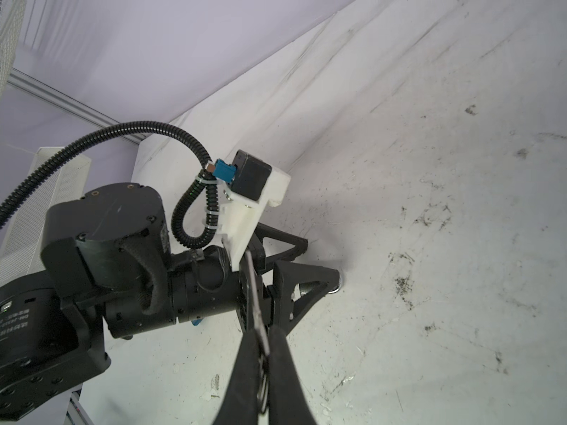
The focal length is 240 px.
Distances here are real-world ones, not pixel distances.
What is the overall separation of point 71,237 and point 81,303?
0.047 meters

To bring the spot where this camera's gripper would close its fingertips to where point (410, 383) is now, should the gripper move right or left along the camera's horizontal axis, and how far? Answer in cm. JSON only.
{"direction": "right", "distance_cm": 11.8}

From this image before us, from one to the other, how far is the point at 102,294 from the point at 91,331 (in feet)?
0.103

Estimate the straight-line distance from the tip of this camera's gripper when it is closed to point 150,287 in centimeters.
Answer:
11.3

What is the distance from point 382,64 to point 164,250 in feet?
1.055

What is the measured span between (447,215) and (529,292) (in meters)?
0.072

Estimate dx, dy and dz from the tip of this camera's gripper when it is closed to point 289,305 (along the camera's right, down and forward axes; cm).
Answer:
(1.4, 2.6, 11.2)

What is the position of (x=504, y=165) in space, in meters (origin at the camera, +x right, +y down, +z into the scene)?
(0.185, -0.038, 0.220)

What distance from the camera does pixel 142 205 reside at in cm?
15.4

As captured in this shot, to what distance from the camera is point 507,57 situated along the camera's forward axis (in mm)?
237

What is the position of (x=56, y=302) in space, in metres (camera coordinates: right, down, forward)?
(-0.170, 0.064, 0.164)

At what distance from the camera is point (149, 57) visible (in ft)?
1.606

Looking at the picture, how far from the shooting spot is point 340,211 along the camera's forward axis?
0.963 ft

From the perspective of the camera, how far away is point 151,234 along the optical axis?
0.478 feet

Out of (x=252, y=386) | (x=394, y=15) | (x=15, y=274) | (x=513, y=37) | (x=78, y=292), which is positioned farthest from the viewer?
(x=15, y=274)

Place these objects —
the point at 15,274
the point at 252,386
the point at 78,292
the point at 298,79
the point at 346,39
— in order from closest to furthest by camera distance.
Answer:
the point at 252,386 → the point at 78,292 → the point at 346,39 → the point at 298,79 → the point at 15,274

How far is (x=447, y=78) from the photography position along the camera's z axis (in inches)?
10.30

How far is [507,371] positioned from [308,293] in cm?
14.8

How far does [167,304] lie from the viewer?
18.5 cm

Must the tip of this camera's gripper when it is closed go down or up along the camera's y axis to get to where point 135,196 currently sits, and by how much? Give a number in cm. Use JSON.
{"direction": "up", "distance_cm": 5.9}

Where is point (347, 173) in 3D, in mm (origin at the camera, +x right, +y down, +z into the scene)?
(76, -45, 299)

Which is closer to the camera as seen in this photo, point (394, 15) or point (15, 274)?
point (394, 15)

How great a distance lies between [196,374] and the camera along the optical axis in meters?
0.361

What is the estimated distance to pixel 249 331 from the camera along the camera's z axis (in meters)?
0.090

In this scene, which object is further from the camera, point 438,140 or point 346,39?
point 346,39

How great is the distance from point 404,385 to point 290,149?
28.6cm
